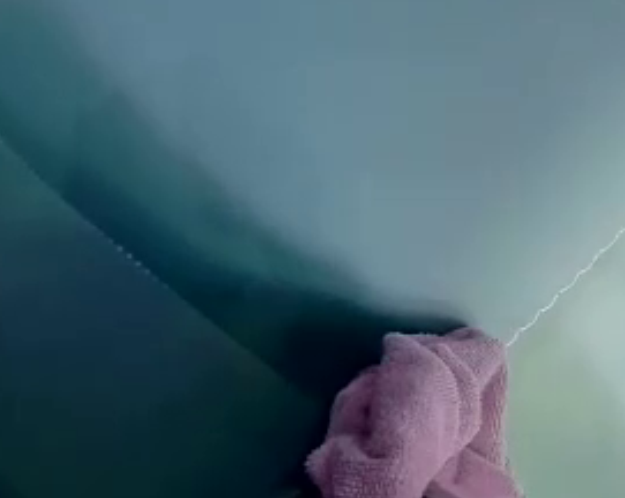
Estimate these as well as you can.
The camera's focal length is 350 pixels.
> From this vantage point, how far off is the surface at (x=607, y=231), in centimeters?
About 10.8 centimeters
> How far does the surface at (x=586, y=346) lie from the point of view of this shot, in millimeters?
About 564 millimeters
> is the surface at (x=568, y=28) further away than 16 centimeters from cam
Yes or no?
No
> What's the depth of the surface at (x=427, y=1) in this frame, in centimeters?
About 9.9 centimeters
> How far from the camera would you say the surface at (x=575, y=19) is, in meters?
About 0.089 meters
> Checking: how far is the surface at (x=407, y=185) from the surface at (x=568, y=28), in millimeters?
About 79 millimeters
